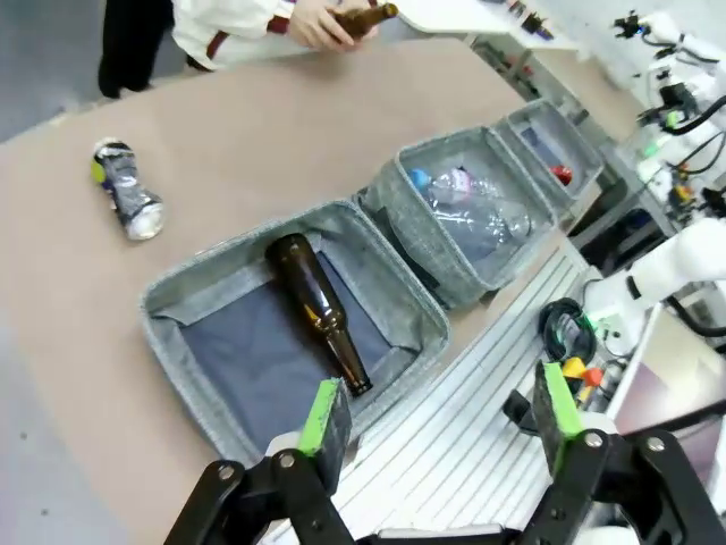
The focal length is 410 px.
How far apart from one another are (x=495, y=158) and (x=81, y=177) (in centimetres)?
65.0

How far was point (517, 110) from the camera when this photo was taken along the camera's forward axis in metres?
0.777

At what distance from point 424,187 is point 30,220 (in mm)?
543

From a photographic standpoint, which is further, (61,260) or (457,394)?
(457,394)

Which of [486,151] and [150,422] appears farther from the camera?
[486,151]

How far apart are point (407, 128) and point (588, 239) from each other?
1598 mm

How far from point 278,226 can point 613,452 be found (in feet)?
1.280

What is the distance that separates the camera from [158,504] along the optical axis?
0.326 meters

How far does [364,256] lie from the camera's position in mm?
511

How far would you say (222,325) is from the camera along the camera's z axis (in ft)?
1.411

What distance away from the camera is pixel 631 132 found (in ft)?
5.600

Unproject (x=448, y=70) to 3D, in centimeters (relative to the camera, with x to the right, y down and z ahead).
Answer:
(20.9, -50.6, 90.4)

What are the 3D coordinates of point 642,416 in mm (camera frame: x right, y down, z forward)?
(628, 309, 739)

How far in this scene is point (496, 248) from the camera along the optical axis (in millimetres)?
622

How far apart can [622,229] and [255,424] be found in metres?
2.388

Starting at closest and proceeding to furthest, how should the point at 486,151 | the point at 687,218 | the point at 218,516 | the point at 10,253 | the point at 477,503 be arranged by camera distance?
the point at 218,516 → the point at 10,253 → the point at 477,503 → the point at 486,151 → the point at 687,218

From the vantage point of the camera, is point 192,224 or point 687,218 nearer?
point 192,224

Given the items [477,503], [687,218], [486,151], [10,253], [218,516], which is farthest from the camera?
[687,218]

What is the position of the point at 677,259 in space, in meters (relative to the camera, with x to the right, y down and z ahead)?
(0.637, -0.039, 0.661)

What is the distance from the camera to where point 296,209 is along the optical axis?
54.3 centimetres

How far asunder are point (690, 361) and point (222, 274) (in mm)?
1162

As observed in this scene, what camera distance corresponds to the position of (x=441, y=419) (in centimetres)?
64.6

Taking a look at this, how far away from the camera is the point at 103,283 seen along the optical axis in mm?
395
